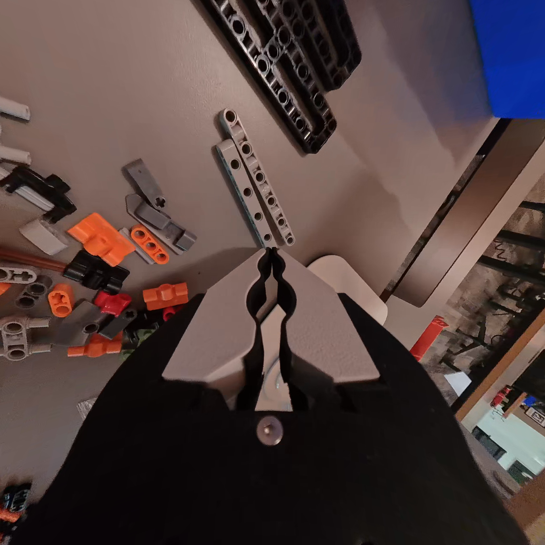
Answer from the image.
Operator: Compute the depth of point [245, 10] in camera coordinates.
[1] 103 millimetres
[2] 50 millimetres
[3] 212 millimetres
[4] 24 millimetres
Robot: 1
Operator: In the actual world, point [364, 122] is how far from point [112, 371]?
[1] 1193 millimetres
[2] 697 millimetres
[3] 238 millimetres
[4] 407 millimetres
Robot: 3
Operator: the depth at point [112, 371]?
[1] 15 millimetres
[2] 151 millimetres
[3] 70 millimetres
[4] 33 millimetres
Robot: 2
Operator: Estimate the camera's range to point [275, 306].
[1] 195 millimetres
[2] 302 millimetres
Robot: 1
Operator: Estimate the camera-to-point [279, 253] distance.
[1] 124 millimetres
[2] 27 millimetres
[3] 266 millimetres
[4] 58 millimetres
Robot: 1
